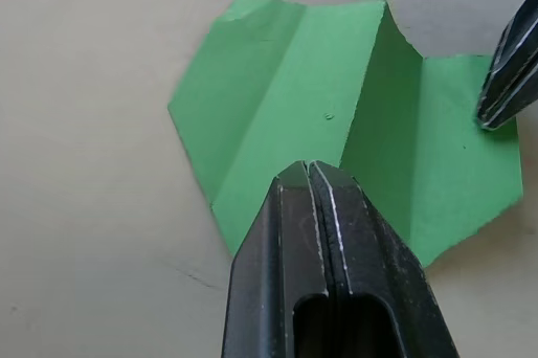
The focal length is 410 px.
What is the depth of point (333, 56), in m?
0.163
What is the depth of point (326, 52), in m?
0.166
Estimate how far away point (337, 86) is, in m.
0.151
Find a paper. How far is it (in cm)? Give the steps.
Position in the image: (289, 82)
Opposite edges: (173, 119), (518, 140)
Size in pixels = sqrt((518 - 173)**2 + (140 - 119)**2) = 346 px
Actual size ~ 13.6 cm
Distance = focal length * actual size / size in pixels = 410 * 13.6 / 346 = 16.1 cm
